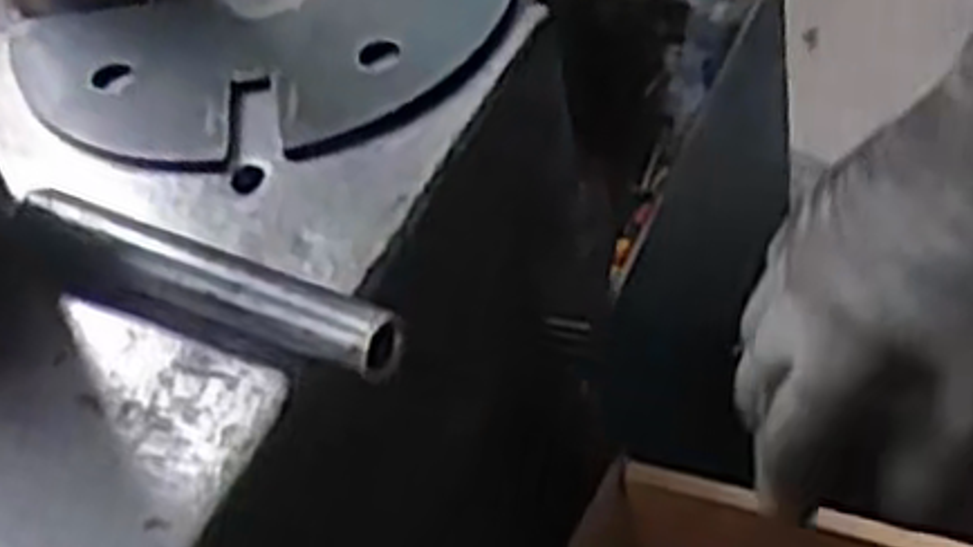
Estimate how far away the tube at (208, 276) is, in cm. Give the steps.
Opposite edges: (15, 221), (398, 360)
Physical size ≈ 12.7 cm
Apparent size = sqrt((398 - 15)^2 + (360 - 221)^2) = 407 px
Focal length ≈ 1570 px
Depth = focal length * physical size / apparent size = 1570 * 12.7 / 407 = 49.0 cm
